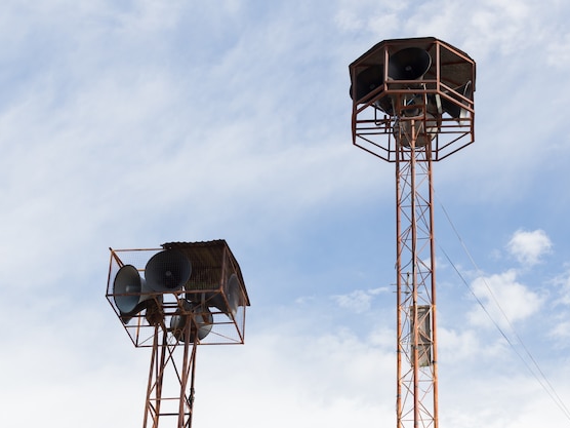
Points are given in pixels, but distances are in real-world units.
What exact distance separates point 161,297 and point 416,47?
16910mm

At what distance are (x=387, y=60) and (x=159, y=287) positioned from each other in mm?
15548

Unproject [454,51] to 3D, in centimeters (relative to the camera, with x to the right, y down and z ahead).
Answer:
(822, -785, 5302)

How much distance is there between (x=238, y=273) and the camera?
51.3 metres

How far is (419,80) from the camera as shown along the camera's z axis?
2049 inches

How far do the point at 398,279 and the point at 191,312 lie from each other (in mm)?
9982

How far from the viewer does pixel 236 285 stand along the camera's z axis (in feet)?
166

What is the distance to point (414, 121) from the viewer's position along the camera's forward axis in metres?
54.0

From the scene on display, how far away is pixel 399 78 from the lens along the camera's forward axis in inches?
2065

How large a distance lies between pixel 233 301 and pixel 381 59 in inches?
552

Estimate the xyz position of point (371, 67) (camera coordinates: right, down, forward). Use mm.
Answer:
(4273, -7231, 53961)

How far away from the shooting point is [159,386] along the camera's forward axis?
4954cm

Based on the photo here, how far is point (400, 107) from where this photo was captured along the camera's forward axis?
52.6 m

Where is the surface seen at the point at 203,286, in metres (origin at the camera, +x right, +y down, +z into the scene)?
(-3.69, 3.30, 49.57)

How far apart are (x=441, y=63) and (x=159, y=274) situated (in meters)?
17.7

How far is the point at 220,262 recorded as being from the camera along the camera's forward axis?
1942 inches

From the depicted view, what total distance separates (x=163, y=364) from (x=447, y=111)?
1886 centimetres

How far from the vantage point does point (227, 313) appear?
164ft
